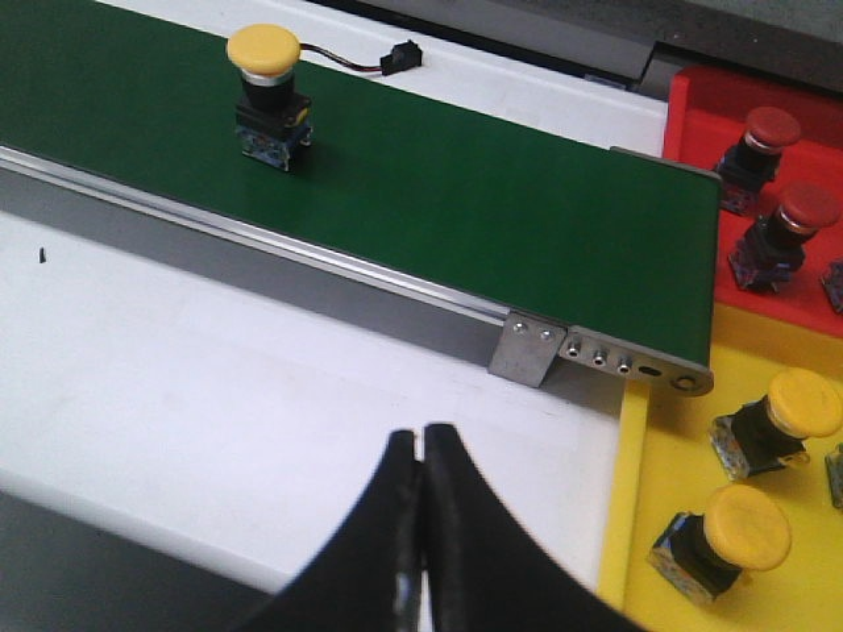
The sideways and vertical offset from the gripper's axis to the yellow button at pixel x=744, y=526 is 141 millimeters to the right and 125 millimeters down.
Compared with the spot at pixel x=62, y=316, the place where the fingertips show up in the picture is lower.
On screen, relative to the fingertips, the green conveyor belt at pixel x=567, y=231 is higher.
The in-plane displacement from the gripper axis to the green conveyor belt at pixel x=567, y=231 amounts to 85 millimeters to the right and 27 millimeters down.
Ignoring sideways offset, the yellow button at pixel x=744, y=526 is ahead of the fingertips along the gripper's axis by 140 millimeters.
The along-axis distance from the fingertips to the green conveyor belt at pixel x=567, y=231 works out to 283 millimeters.
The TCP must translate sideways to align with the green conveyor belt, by 85 millimeters to the right.
